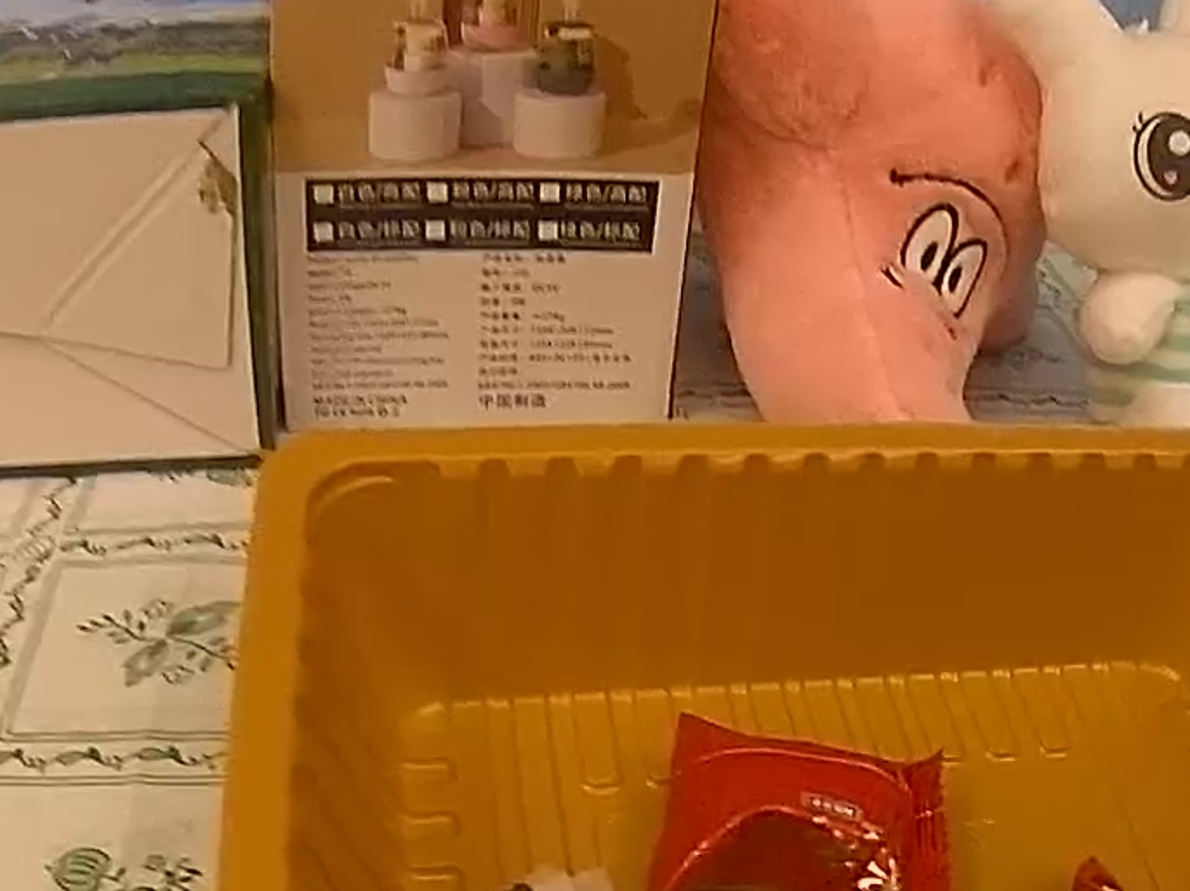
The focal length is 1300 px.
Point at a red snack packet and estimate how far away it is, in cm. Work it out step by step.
Location: (834, 831)
Edges: (666, 806), (943, 843)
Size in the image = sqrt((943 - 666)^2 + (843 - 806)^2) = 279 px
Actual size: about 6.2 cm
Distance from the camera = focal length * actual size / size in the image = 1300 * 6.2 / 279 = 28.9 cm
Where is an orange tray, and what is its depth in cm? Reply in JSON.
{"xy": [1152, 650], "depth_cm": 36.6}
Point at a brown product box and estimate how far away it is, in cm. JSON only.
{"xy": [487, 14], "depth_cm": 33.8}
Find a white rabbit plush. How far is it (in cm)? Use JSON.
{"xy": [1163, 124], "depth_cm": 39.0}
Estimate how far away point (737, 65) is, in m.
0.388
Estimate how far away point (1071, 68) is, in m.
0.396
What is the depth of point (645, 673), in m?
0.330
